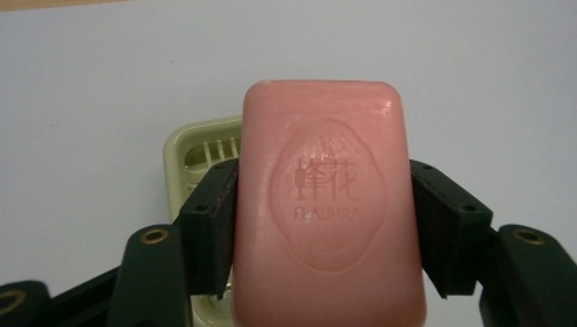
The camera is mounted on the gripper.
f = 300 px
Prompt: Where along the depth axis is the pale cream soap dish, counting from the camera, in centimeters? Don't guess: give "absent" if it isn't shown.
Response: 18.8 centimeters

Prompt: Which is nearer to the camera, would you say: the pink soap bar at <327, 205> or the surface at <173, 124>? Don't guess: give "absent" if it isn't shown.
Response: the pink soap bar at <327, 205>

